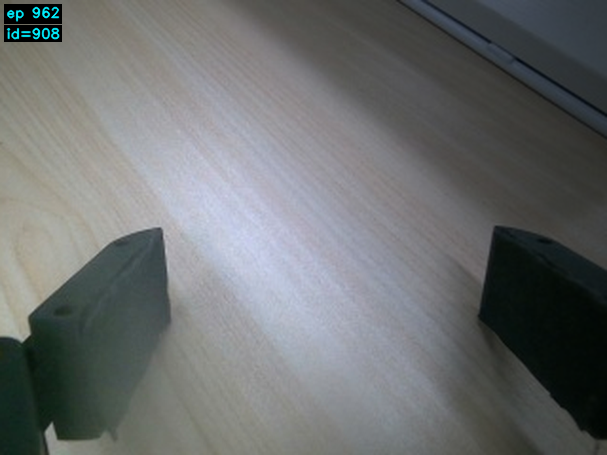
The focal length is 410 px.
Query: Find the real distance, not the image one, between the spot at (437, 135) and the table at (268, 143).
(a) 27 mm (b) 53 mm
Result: b
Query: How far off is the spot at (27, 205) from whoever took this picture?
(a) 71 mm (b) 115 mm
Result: b
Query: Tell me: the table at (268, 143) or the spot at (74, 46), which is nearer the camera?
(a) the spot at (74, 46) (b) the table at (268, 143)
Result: b
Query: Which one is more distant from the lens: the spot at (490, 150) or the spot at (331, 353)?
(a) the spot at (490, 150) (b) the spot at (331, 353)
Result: a
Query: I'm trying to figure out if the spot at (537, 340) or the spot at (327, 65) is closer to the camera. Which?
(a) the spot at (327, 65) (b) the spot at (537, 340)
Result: b
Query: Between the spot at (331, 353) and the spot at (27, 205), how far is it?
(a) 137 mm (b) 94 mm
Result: b
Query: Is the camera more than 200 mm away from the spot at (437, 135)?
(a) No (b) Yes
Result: a
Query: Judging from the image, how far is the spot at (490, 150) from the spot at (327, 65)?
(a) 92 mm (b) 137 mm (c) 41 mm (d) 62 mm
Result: d
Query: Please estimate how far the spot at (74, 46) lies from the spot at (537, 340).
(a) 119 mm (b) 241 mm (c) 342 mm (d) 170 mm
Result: d
